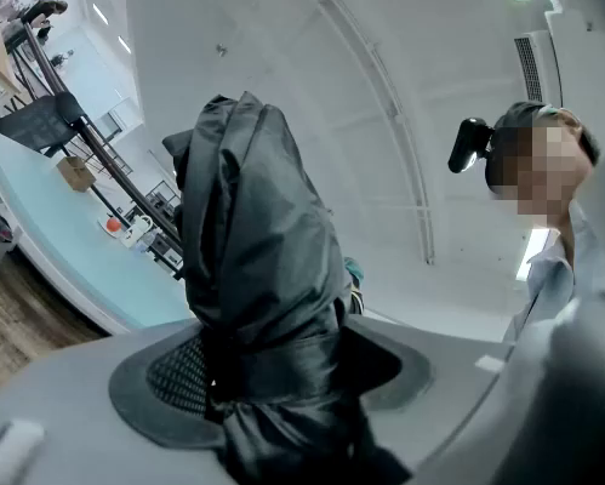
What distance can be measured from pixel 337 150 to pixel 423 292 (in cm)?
297.7

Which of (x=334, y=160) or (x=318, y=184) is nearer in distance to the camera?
(x=334, y=160)

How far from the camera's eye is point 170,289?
3.000 ft

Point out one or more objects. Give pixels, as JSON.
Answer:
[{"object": "umbrella", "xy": [251, 249]}]

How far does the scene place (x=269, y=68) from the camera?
7.240 feet

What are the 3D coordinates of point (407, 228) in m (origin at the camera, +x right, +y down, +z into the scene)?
(1.948, -0.234, 3.185)

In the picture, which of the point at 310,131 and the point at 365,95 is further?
the point at 310,131

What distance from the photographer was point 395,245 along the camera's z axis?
374.4 centimetres

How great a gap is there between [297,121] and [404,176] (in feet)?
6.624

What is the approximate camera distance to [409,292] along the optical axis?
3.238 m

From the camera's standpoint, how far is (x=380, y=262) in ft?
12.734

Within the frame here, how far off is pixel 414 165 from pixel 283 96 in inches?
93.17

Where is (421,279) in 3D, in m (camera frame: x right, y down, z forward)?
(2.265, 0.721, 3.224)

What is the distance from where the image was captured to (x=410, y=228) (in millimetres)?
3149

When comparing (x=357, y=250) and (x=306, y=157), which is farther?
(x=357, y=250)

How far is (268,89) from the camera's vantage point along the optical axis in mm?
2564

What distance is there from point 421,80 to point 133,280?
9.211ft

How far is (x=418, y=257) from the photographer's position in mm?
3462
